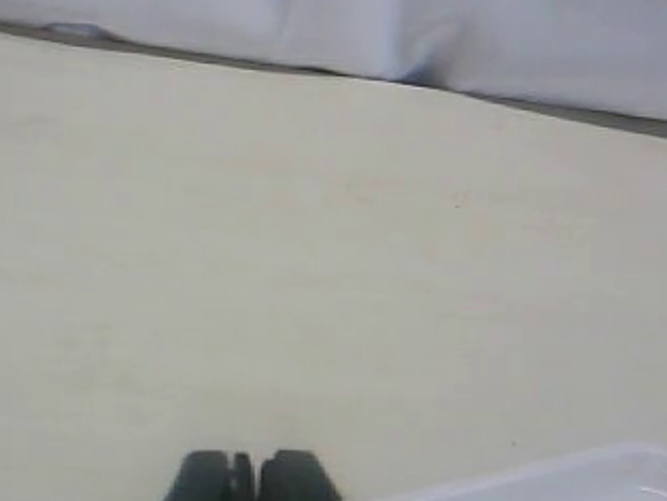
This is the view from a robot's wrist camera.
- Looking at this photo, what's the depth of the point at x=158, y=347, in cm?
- It's about 41.9 centimetres away.
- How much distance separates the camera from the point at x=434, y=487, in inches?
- Close to 15.0 inches.
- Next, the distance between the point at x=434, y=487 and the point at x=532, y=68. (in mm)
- Approximately 381 millimetres.
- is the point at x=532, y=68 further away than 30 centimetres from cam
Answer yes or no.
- Yes
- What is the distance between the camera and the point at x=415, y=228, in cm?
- That's 54.5 centimetres.
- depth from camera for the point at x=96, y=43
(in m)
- Roughly 0.655 metres from the viewpoint.
